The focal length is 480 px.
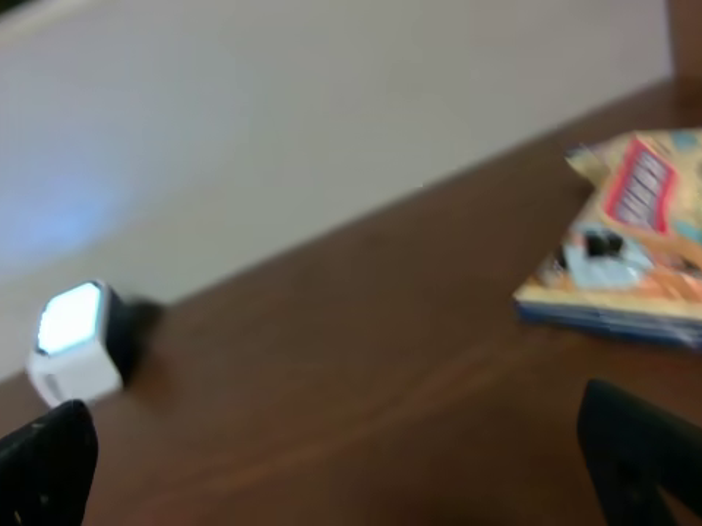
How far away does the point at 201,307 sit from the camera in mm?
566

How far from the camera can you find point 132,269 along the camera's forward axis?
0.594 meters

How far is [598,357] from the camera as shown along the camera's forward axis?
306 mm

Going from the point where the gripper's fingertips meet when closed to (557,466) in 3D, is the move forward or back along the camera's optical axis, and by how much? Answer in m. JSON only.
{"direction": "forward", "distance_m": 0.162}

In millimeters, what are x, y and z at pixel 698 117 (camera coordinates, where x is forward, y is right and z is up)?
(521, 369, 155)

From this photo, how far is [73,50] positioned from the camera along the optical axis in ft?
1.598

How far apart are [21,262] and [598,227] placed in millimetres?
620

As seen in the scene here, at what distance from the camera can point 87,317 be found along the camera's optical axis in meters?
0.480

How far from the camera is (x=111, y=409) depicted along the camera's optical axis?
448 millimetres

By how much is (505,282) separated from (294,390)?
195 millimetres

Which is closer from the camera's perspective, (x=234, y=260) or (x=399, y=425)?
(x=399, y=425)

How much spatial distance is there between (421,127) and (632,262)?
357 millimetres

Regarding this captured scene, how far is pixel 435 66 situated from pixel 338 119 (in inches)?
5.14

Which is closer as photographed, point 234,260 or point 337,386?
point 337,386

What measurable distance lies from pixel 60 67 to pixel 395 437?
50.5cm

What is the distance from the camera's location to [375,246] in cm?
53.9

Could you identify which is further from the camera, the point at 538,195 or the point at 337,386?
the point at 538,195

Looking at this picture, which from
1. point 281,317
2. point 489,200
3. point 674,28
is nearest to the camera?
point 281,317

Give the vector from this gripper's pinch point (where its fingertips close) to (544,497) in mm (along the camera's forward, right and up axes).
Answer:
(151, 104, -85)

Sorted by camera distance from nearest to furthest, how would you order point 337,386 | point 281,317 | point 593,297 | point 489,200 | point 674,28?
point 593,297 → point 337,386 → point 281,317 → point 489,200 → point 674,28

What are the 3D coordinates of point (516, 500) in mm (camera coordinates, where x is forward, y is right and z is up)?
(249, 85, -123)

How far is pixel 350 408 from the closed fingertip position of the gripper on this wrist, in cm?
25.9

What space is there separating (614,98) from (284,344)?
539 millimetres

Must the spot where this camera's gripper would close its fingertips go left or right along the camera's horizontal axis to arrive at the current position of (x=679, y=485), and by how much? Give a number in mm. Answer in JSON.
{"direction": "right", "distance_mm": 53}

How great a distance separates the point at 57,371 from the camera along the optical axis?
18.07 inches

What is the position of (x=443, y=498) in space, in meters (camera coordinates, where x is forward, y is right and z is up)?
(0.263, 0.051, -0.130)

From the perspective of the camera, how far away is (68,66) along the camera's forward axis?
492mm
